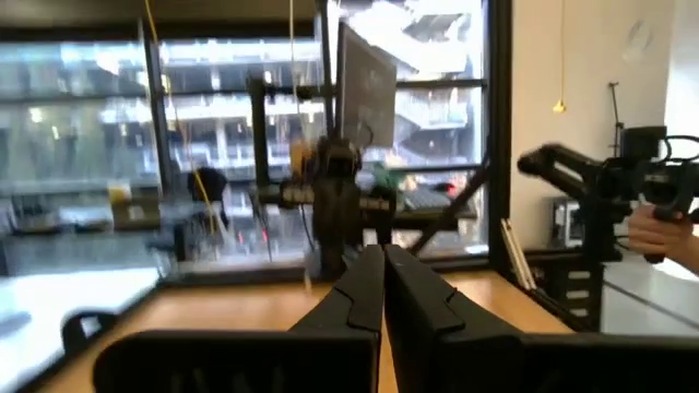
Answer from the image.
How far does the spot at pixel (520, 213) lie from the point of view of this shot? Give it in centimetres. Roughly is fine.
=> 303
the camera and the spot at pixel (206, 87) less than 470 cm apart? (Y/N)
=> Y
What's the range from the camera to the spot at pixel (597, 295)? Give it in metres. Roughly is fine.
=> 0.80
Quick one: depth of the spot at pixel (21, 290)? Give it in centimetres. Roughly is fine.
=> 292
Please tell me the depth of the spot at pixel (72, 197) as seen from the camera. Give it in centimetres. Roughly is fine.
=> 316
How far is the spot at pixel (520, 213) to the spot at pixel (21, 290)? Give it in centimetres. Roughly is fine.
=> 426
